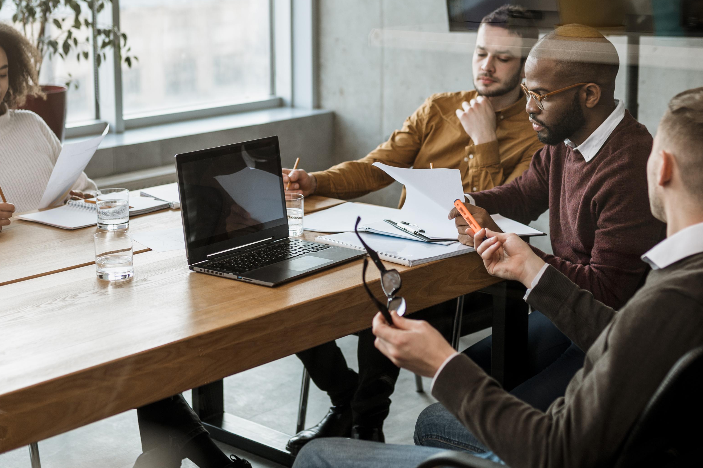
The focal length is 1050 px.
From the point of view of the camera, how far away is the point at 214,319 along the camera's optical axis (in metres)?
1.83

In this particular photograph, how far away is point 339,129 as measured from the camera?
3.46 m

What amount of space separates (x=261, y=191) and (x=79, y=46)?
7.22 ft

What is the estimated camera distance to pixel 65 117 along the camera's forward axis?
405cm

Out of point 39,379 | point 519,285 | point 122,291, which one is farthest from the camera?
point 519,285

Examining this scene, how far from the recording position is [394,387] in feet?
9.54

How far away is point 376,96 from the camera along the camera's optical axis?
11.2 ft

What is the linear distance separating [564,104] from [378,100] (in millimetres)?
1072

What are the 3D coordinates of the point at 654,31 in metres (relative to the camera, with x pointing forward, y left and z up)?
(2.46, -0.70, 0.47)

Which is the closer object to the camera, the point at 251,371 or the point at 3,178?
the point at 3,178

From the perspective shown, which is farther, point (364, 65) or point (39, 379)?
point (364, 65)

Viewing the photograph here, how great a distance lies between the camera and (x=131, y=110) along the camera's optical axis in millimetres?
3752

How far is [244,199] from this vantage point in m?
2.25

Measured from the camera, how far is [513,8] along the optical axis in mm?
2792

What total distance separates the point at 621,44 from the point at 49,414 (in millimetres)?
1611

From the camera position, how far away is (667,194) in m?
1.59

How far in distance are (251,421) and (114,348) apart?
145cm

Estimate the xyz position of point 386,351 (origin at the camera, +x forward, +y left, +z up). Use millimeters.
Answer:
(1658, -54, -184)

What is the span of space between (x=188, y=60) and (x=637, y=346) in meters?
2.47

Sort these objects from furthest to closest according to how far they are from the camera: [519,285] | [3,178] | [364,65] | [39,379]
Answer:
[364,65]
[3,178]
[519,285]
[39,379]

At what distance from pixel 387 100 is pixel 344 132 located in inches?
7.1

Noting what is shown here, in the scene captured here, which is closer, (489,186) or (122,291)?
(122,291)

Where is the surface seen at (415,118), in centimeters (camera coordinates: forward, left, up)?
(321, -20, 36)
